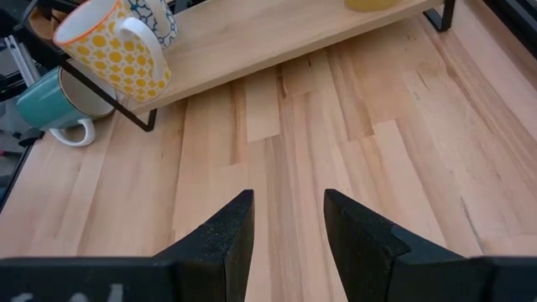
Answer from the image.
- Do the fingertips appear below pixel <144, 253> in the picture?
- No
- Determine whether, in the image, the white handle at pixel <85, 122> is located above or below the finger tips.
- Above
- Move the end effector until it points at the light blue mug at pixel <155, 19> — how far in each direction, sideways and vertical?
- Left 0.164 m, up 0.096 m
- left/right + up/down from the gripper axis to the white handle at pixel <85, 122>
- Left 0.293 m, down 0.048 m
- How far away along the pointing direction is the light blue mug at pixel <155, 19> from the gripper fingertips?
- Approx. 0.316 m
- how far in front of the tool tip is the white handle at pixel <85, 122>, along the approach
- Approx. 0.314 m
